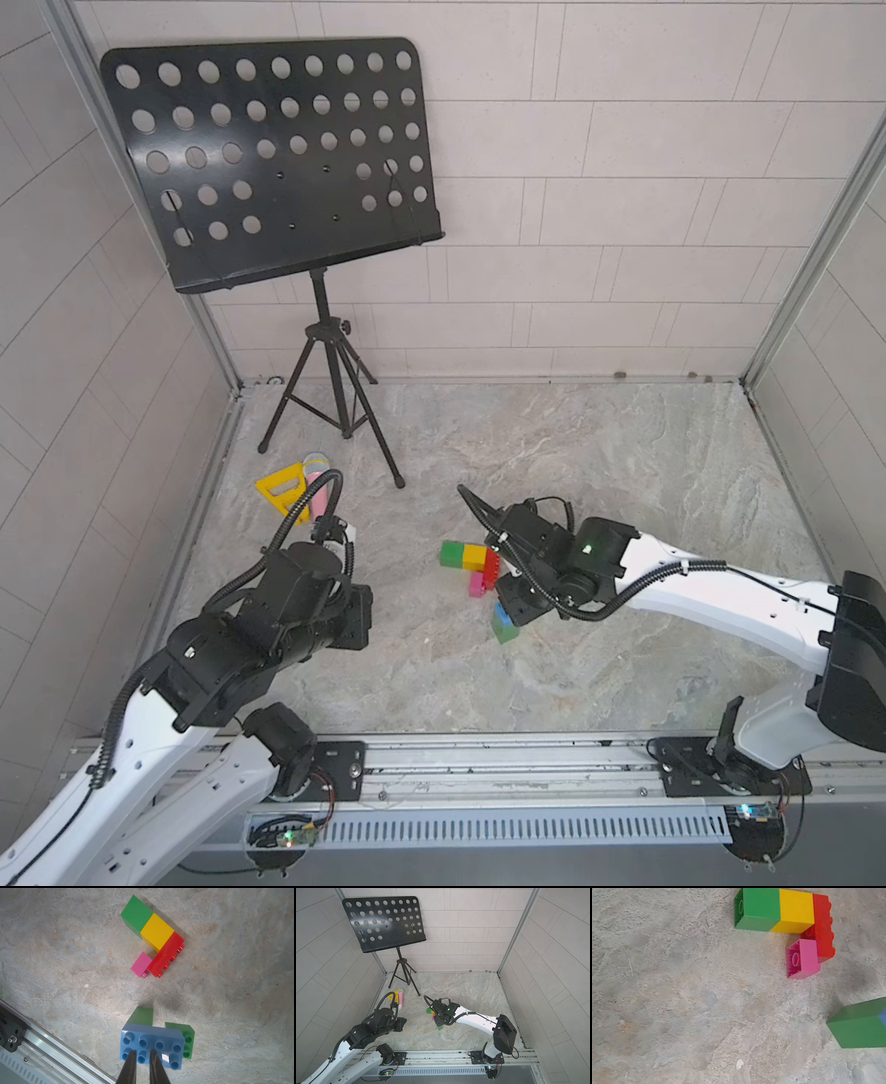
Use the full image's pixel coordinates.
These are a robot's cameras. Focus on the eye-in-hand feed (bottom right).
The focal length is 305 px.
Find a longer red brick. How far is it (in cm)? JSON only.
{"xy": [824, 925], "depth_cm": 31.2}
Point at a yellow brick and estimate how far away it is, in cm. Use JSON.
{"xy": [794, 912], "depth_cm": 30.3}
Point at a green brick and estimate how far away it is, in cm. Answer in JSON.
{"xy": [759, 906], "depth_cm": 29.3}
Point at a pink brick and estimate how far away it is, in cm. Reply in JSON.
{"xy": [802, 958], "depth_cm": 29.9}
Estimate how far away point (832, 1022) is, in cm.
31.2
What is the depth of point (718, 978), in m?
0.29
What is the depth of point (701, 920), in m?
0.30
